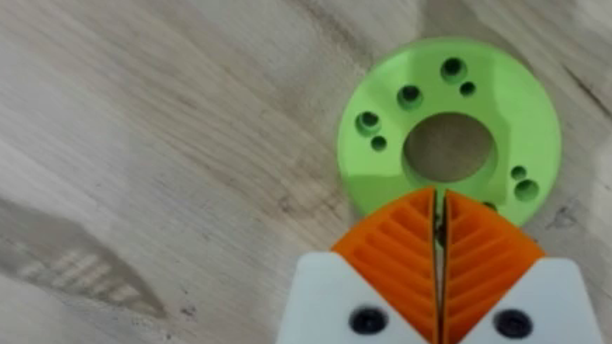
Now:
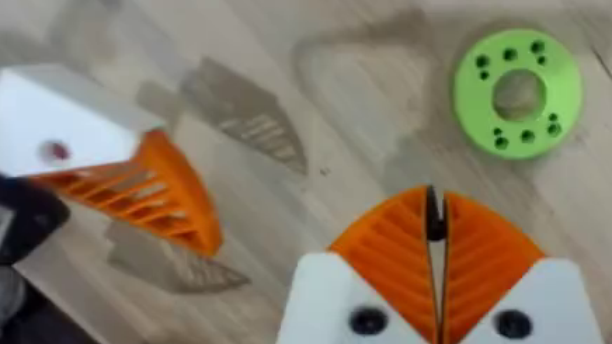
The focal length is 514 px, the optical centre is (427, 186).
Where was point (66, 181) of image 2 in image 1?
out of view
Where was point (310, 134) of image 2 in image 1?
[150, 265]
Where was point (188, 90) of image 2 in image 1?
out of view
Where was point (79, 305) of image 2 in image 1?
out of view
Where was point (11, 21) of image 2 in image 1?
out of view
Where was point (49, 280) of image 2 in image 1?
out of view
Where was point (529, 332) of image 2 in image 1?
on the gripper
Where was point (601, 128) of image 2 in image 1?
[599, 191]
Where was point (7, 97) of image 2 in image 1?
out of view
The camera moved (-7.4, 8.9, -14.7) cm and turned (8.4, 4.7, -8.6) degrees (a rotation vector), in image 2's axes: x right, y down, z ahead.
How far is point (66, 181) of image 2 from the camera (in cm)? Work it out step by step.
In image 1: out of view, so can't triangulate
Estimated depth ≈ 21.0 cm
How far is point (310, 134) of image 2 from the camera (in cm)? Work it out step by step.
In image 1: (150, 265)
Lens distortion: small
Corrected for the turn = (150, 265) rotated by (-8.4, -4.7, 8.6) degrees = (68, 301)
Shift in x = 68 − 310 = -242 px
Pixels from centre = 68 − 427 = -359 px
Depth = (focal length × move right − pixels from centre × move ahead) / shift = (514 × (-7.4) − (-359) × (-14.7)) / (-242) = (-3803.6 − 5277.3) / (-242) = -9080.9 / (-242) = 37.5 cm
